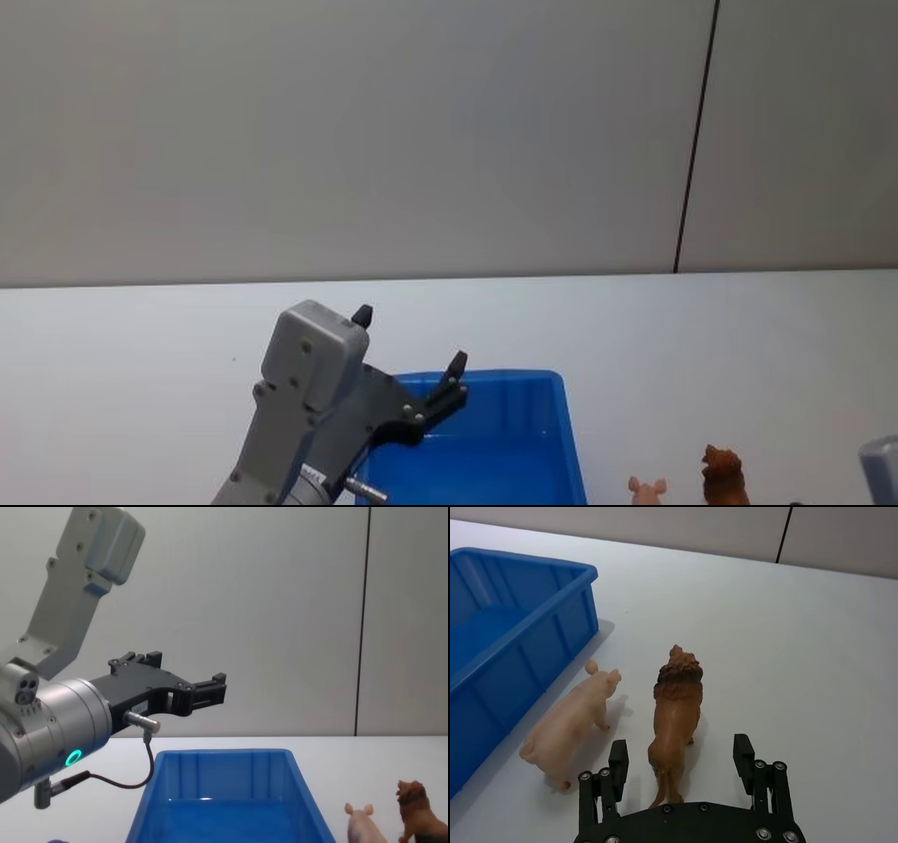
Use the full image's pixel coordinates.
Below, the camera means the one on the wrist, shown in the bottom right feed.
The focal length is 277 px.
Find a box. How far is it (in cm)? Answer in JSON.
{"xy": [534, 650], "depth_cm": 22.6}
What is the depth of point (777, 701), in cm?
25.0
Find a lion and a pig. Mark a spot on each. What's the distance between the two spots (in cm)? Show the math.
Lion: pixel (675, 718), depth ≈ 17.1 cm
Pig: pixel (572, 720), depth ≈ 17.7 cm
Gap across the image ≈ 6.6 cm
Depth gap = 17.7 − 17.1 = 0.6 cm
Total distance = √(gap across the image² + depth gap²) = √(6.6² + 0.6²) = 6.6 cm
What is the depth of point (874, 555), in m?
0.42
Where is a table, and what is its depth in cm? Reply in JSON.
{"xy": [814, 633], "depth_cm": 32.3}
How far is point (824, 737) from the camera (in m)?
0.22
